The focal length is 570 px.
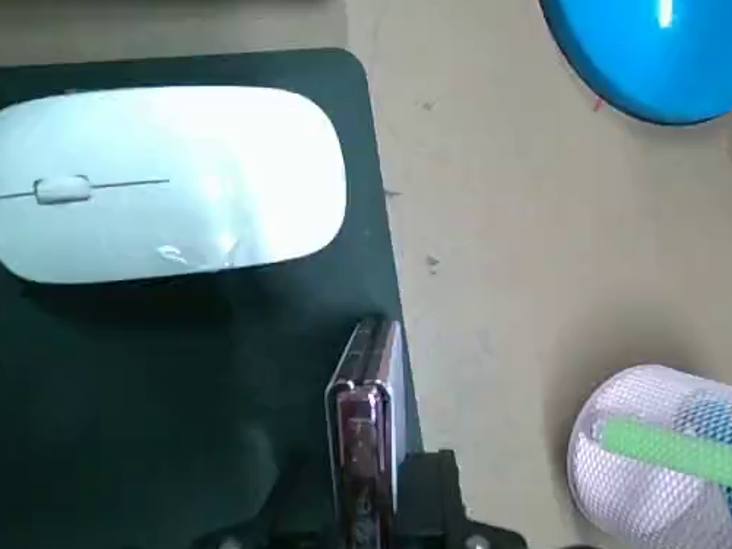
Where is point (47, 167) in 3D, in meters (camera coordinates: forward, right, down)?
(0.174, -0.093, -0.031)

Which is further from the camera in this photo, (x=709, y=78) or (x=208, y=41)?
(x=709, y=78)

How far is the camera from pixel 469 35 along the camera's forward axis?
0.743 feet

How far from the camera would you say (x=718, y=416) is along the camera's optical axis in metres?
0.191

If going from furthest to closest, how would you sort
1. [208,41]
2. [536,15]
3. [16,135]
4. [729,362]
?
[729,362] > [536,15] > [208,41] > [16,135]

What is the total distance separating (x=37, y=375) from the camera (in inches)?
7.67

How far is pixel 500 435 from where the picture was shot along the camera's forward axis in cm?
23.6

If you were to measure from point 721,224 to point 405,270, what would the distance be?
0.523 ft

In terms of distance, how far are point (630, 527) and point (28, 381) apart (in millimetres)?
226

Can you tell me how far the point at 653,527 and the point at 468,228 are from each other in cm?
13.3

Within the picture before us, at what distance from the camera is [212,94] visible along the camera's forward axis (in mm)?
181

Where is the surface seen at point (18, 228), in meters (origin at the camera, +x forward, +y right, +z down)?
(0.175, -0.103, -0.013)

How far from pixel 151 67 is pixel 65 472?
142 millimetres

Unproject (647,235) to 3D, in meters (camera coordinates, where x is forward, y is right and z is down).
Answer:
(0.249, 0.128, -0.018)

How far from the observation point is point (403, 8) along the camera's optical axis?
0.220 m

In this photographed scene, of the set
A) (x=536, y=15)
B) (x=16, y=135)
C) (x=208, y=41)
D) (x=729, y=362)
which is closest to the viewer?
(x=16, y=135)

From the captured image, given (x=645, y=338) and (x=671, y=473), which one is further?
(x=645, y=338)

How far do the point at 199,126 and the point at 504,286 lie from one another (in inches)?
5.19

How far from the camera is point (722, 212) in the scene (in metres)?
0.258

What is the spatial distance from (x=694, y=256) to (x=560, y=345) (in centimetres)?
8.2

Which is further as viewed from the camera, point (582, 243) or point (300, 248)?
point (582, 243)

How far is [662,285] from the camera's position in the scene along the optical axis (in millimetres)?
252

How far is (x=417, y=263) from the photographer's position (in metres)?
0.225
